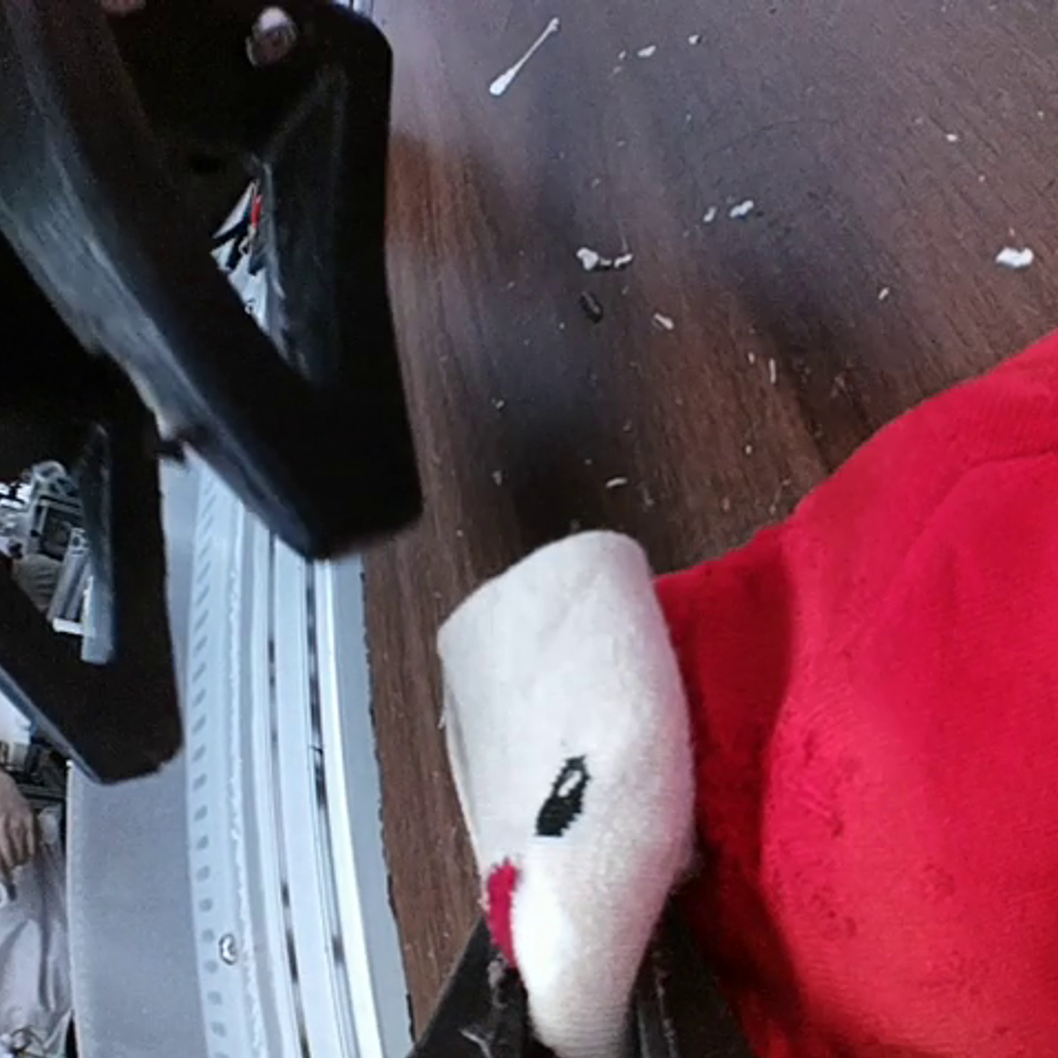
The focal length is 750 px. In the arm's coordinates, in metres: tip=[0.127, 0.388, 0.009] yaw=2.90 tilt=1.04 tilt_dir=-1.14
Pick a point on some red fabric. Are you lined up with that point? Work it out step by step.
Red fabric: pixel (975, 679)
Where the gripper would land if lowered straight down: (632, 918)
Error right in the picture ≈ 0.056 m
Error up in the picture ≈ 0.027 m
Picture right, in the arm's axes = (cos(yaw), sin(yaw)) = (cos(2.90), sin(2.90)) = (-0.971, 0.239)
Picture up, in the arm's axes = (-sin(yaw), cos(yaw)) = (-0.239, -0.971)
Move = error right × picture right + error up × picture up = 0.056 × (-0.971, 0.239) + 0.027 × (-0.239, -0.971) = (-0.061, -0.013) m
Goal = tip + move = (0.127, 0.388) + (-0.061, -0.013) = (0.066, 0.375) m
Length of the move = √((-0.061)² + (-0.013)²) = 0.062 m
Lined up (within 0.02 m)? 0.062 ≥ 0.02, so no
